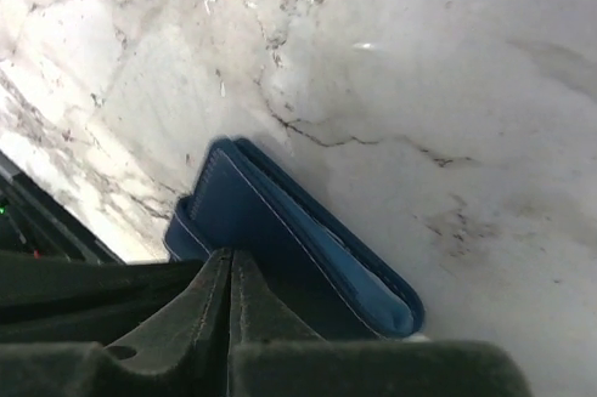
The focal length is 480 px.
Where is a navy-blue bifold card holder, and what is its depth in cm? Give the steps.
Location: (246, 206)
Endpoints: (194, 190), (423, 310)
Size in pixels = √((423 - 194)² + (310 - 190)²) = 259 px
Real size ≈ 7.9 cm
Distance = focal length · real size / size in pixels = 480 · 7.9 / 259 = 14.6 cm
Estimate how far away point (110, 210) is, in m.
0.26
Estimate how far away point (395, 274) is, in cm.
12.6
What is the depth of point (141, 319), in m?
0.13
